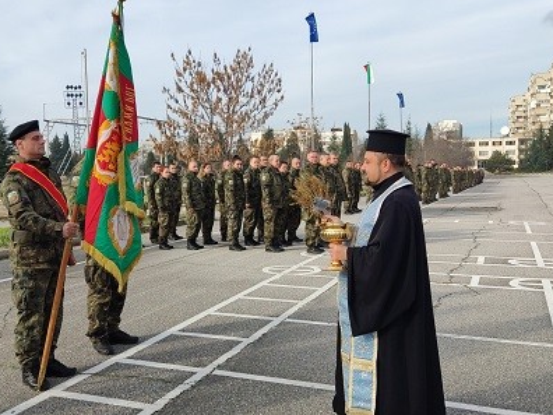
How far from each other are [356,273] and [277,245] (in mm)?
9023

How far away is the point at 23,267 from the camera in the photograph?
4.48 metres

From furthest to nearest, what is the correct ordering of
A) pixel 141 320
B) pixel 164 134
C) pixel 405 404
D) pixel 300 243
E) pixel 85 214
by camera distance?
pixel 164 134 → pixel 300 243 → pixel 141 320 → pixel 85 214 → pixel 405 404

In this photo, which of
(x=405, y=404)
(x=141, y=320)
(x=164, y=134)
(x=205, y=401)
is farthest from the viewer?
(x=164, y=134)

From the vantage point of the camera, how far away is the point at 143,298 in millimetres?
7700

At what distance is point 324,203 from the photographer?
3874 mm

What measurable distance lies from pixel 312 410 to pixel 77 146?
2869cm

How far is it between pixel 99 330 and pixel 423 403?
126 inches

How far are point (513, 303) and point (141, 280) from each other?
5263 millimetres

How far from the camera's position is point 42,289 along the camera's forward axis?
4.54 m

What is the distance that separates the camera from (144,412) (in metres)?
4.01

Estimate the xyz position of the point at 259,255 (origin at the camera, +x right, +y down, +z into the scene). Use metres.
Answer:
(-0.36, 0.97, 11.87)

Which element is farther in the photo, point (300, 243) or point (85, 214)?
point (300, 243)

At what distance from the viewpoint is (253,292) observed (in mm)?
8110

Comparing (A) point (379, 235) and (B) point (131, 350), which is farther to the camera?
(B) point (131, 350)

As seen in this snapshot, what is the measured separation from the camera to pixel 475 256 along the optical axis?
454 inches

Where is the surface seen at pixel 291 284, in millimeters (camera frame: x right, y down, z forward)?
(212, 1143, 8720)

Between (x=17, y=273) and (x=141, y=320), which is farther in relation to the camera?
(x=141, y=320)

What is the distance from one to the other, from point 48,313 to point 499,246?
10.6 meters

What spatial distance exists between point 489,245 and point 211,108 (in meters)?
15.5

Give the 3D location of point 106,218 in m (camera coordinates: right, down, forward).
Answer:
(-1.50, 0.10, 5.07)

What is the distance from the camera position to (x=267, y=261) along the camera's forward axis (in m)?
10.9

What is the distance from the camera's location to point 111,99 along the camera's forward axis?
203 inches
